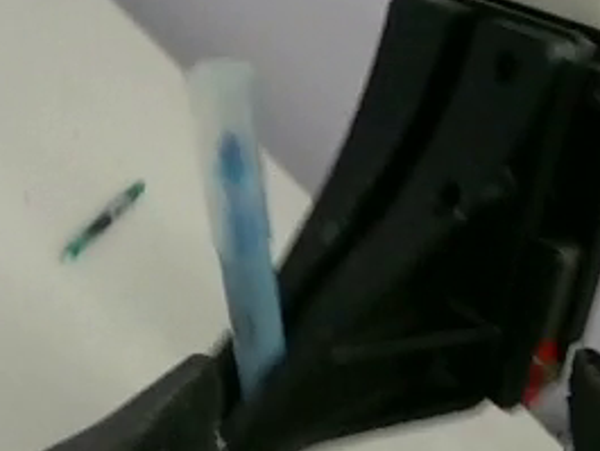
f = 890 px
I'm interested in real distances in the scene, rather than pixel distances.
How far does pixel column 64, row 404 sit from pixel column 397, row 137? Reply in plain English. Measured point to point, pixel column 397, row 137 and pixel column 64, row 404 are 14.7in apart.
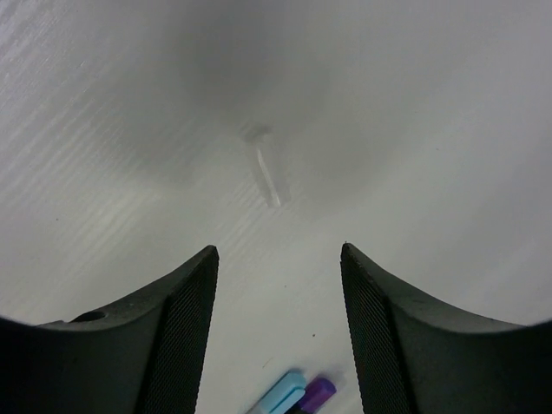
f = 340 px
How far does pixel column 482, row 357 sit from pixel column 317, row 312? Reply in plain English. Measured point to point, pixel column 317, row 312 and pixel column 482, row 357 are 9.1in apart.
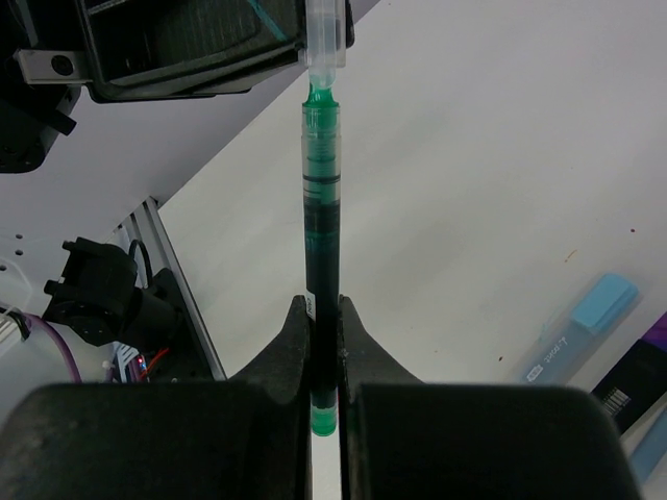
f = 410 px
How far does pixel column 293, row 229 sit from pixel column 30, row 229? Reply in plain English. Measured point to point, pixel column 30, row 229 and pixel column 293, row 229 are 18.6in apart.
